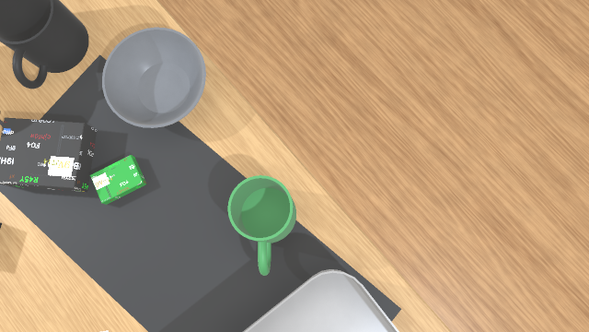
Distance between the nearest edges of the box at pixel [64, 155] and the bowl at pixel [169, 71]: 1.5 inches
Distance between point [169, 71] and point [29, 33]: 7.7 inches
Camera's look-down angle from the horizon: 79°
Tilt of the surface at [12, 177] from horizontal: 0°
